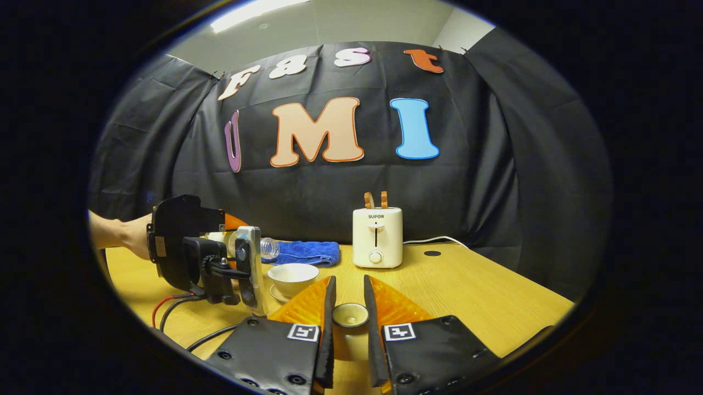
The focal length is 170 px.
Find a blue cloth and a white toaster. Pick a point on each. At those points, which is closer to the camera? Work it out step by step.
Blue cloth: at (313, 253), depth: about 47.1 cm
White toaster: at (377, 232), depth: about 40.4 cm
Compare the depths: 40.4 < 47.1
Closer: white toaster
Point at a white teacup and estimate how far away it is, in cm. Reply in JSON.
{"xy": [294, 276], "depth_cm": 26.3}
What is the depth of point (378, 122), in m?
0.598
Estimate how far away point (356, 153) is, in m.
0.617
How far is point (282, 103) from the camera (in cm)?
63.5
